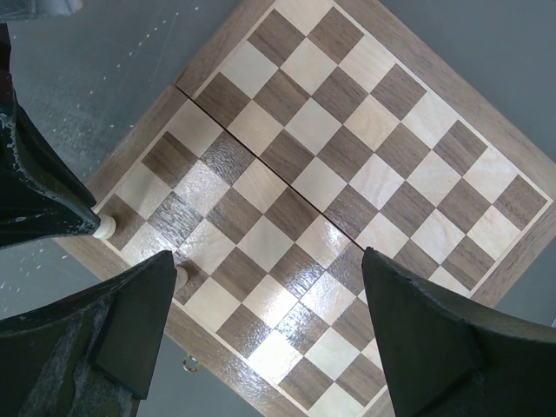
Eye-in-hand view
Find out if the surface at (146, 148) is farther than 30 cm from the camera
A: No
B: Yes
Answer: A: No
Find out if the surface at (32, 274) is farther than 17 cm from the camera
A: No
B: Yes
Answer: B: Yes
Find out if the surface at (262, 379) is farther than 15 cm from the camera
A: Yes
B: No
Answer: A: Yes
Find out if the surface at (363, 326) is farther than 43 cm from the camera
A: Yes
B: No
Answer: B: No
